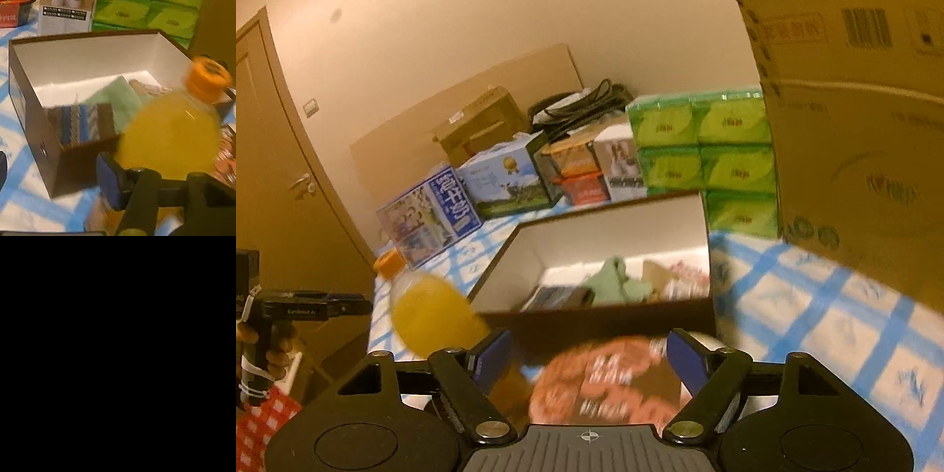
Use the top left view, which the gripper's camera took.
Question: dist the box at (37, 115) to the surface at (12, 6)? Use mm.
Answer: 439

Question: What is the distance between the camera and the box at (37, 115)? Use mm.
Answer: 348

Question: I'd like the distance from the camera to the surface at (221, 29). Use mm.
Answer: 636

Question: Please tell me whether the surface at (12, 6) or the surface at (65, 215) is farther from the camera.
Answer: surface at (12, 6)

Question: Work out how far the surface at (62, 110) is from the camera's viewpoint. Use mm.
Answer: 465

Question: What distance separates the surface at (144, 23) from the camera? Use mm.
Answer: 646

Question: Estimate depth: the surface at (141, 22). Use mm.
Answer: 643

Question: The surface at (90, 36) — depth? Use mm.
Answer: 510

